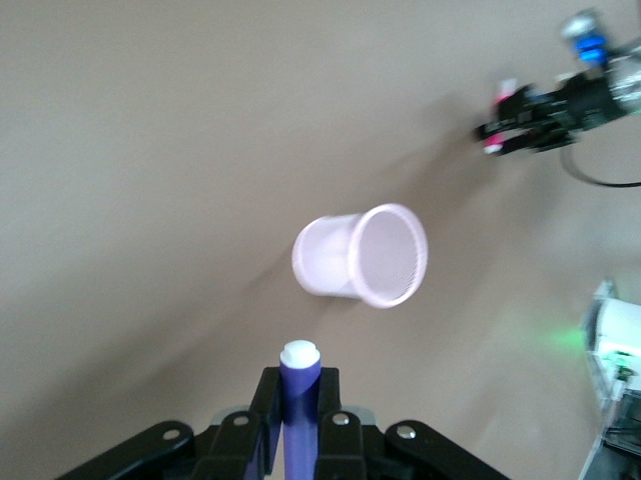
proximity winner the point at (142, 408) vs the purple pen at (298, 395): the purple pen at (298, 395)
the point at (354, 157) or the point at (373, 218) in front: the point at (373, 218)
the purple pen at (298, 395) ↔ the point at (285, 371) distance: 0.01 m
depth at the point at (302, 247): 0.37 m
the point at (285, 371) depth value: 0.15 m
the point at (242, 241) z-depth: 0.35 m
